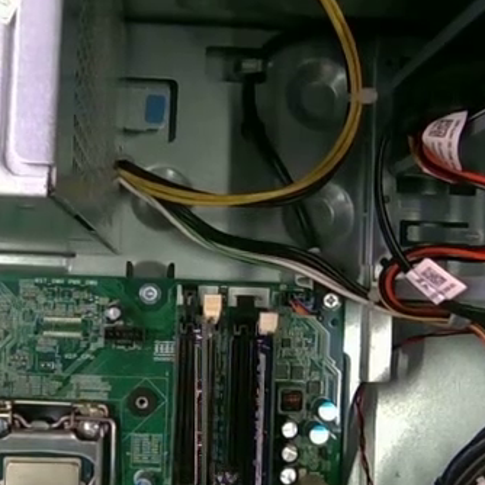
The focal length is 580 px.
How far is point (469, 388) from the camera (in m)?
0.25
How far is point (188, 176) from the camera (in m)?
0.24
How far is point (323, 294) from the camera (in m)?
0.23
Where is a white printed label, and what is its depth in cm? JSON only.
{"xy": [437, 285], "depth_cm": 16.1}
